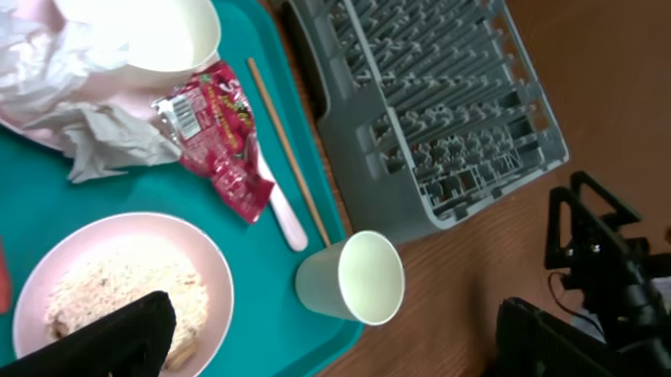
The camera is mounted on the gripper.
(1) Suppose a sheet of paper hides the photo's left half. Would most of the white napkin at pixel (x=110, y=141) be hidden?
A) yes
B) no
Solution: A) yes
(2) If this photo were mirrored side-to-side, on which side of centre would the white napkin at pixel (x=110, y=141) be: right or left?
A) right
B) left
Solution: A) right
